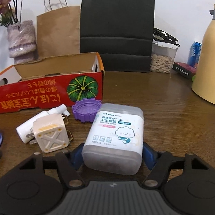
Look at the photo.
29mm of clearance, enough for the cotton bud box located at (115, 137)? no
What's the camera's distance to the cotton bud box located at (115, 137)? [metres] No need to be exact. 0.12m
